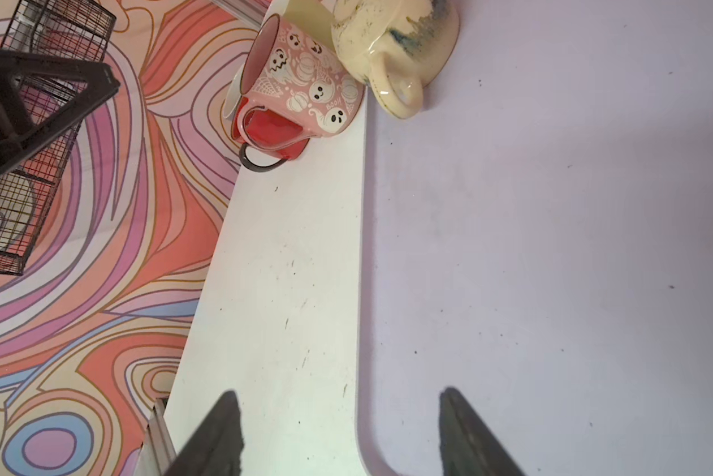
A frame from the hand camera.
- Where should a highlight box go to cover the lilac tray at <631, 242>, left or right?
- right
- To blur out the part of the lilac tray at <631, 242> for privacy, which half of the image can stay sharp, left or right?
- left
